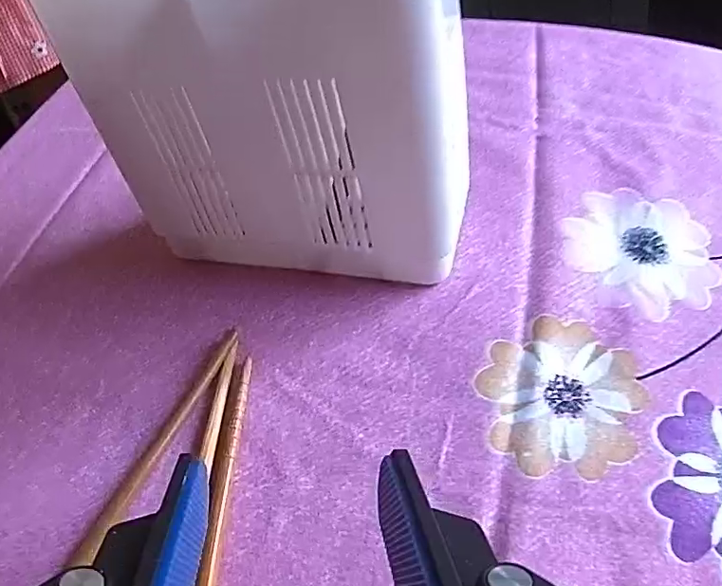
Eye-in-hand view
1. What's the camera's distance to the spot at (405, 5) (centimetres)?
14.0
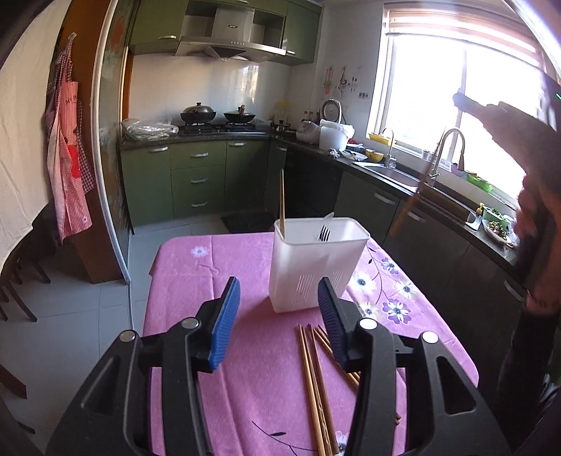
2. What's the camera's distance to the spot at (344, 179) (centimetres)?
118.7
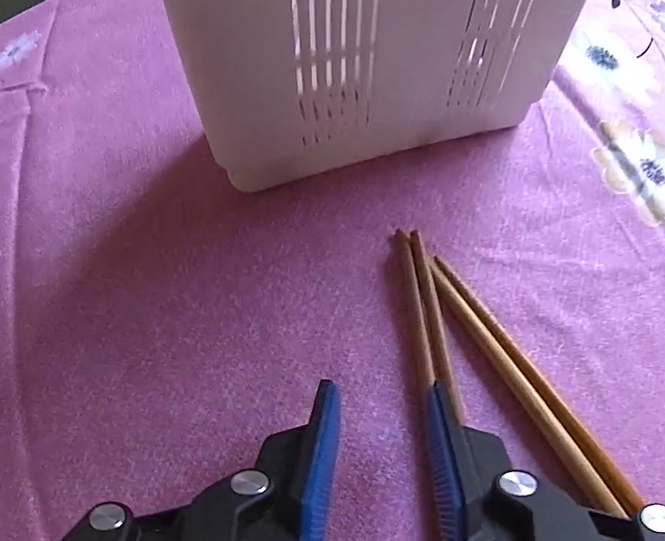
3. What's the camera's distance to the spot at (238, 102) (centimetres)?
13.0
